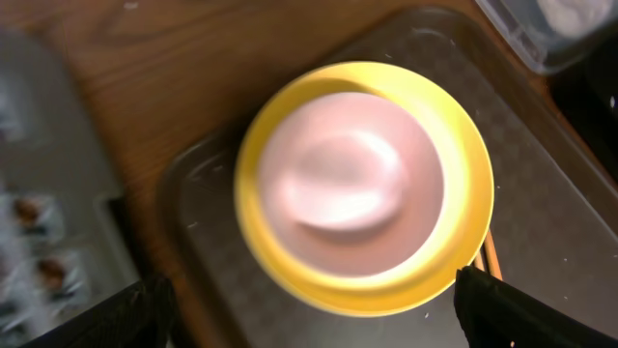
With the gripper as reference, the black tray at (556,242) sits to the right.
Looking through the camera, the black tray is about 9.2 inches away.
